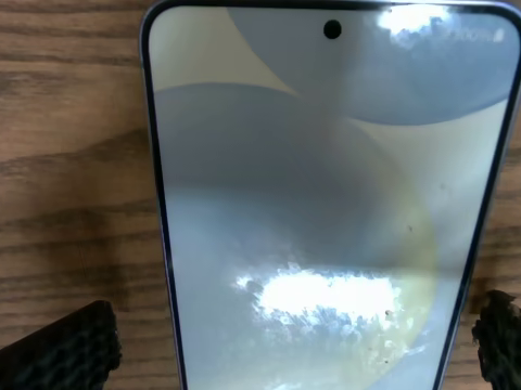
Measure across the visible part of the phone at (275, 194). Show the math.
Physical span ~ 7.7 cm
Endpoints: (157, 194), (491, 194)
Apparent span = 491 - 157 = 334 px
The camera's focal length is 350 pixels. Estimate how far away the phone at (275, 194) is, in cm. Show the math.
Distance from the camera = focal length * physical span / apparent span = 350 * 7.7 / 334 = 8.1 cm
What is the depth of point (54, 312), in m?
0.105
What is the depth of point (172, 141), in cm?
7.7
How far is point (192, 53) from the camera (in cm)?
7.0
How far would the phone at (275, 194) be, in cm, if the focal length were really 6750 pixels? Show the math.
Distance from the camera = focal length * physical span / apparent span = 6750 * 7.7 / 334 = 155.6 cm
